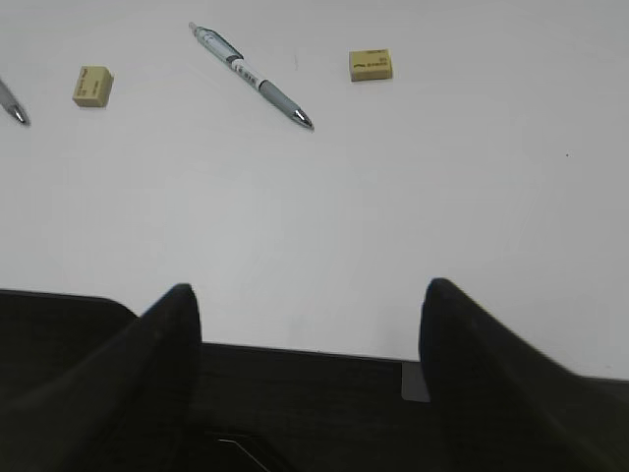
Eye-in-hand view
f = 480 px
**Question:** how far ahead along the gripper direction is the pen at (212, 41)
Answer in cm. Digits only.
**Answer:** 33.3

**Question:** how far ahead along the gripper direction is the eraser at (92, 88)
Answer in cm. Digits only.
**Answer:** 30.1

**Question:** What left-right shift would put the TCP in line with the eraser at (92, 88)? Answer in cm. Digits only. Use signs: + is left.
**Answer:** 16.9

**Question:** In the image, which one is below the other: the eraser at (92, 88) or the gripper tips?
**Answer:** the gripper tips

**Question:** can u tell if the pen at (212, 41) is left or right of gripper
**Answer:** left

